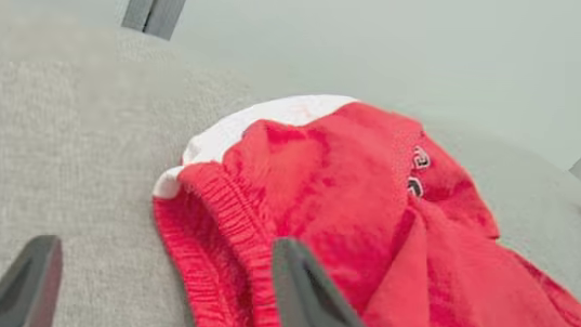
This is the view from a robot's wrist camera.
how much behind the surface at (285, 153) is the surface at (554, 172)
a) 39 centimetres
b) 26 centimetres
a

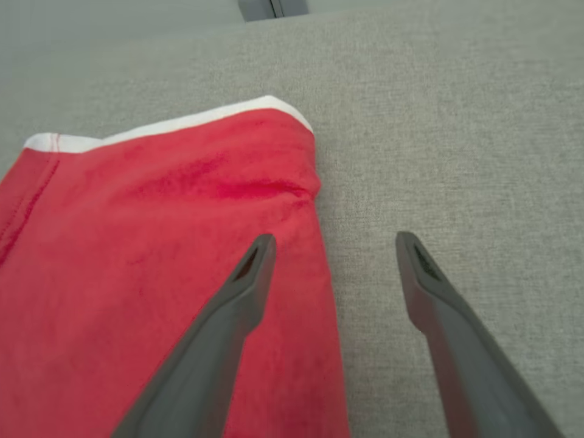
how much behind the surface at (358, 383) is the surface at (506, 27)
a) 10 centimetres
b) 5 centimetres
b

